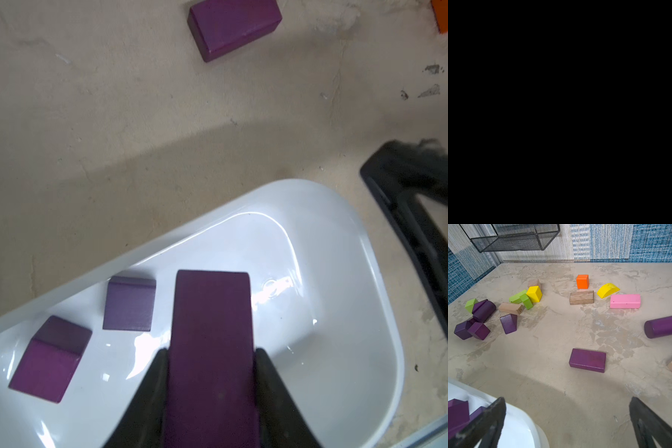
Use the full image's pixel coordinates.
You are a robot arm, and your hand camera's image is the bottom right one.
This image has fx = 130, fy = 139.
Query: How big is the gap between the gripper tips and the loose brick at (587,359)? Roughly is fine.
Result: 5 inches
